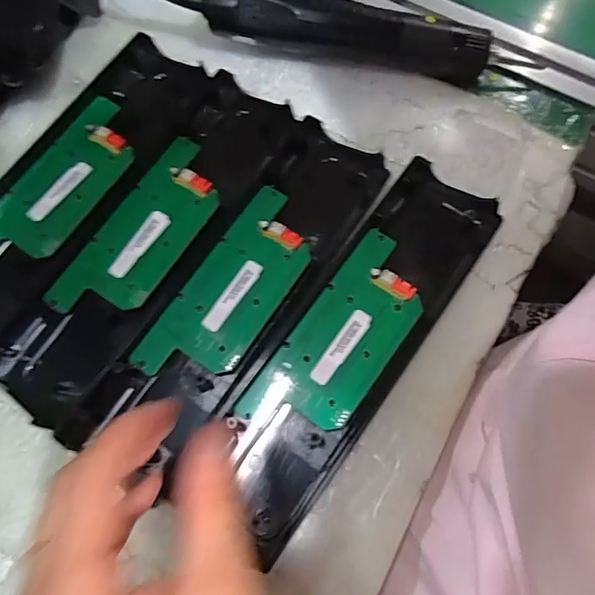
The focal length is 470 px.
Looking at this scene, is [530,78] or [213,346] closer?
[213,346]

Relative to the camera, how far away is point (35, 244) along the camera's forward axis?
0.971ft

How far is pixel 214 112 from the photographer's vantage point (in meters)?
0.325

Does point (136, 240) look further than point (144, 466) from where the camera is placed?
Yes

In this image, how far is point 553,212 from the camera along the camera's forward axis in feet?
1.029

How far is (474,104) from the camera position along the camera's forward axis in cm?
33.6

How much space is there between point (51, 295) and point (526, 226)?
0.302 meters

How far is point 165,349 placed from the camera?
0.902 ft

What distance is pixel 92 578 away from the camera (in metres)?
0.134

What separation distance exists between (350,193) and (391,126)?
65 millimetres

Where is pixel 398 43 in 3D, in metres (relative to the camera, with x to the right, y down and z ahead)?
(0.070, -0.177, 0.327)

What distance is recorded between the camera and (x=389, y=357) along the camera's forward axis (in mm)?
272

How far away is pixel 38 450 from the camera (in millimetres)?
272

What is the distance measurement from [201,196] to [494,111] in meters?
0.215

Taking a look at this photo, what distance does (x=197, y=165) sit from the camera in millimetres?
315

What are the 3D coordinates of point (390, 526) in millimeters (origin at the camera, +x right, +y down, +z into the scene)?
(51, 125, 258)

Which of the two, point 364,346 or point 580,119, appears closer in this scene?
point 364,346

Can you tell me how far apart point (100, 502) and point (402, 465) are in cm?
16.8

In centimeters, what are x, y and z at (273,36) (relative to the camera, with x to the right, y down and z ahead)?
(-1.7, -18.2, 32.8)

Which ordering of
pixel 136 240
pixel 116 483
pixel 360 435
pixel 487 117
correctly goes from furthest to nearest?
pixel 487 117 → pixel 136 240 → pixel 360 435 → pixel 116 483

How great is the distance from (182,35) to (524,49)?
260 mm

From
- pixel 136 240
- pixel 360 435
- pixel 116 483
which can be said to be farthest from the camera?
pixel 136 240

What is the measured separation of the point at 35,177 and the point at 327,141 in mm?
196
